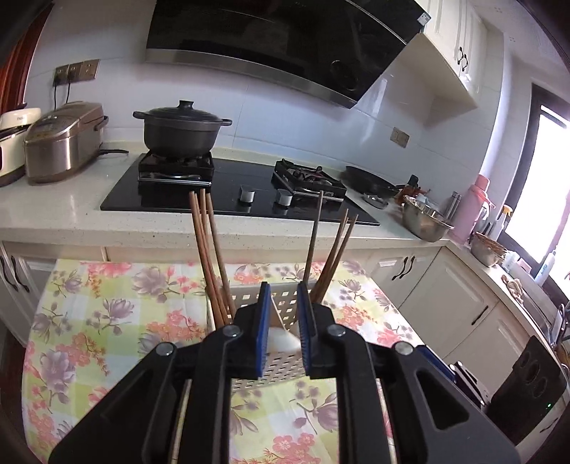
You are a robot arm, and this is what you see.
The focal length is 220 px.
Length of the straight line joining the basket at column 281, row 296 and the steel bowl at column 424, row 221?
0.706 metres
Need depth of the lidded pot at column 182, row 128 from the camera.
0.456 metres
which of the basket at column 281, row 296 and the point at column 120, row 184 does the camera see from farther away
the point at column 120, row 184
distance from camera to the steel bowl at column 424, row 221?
0.713 metres
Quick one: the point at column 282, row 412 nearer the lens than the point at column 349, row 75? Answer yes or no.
yes
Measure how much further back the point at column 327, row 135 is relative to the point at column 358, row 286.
0.467 metres
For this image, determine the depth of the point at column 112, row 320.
0.264 metres
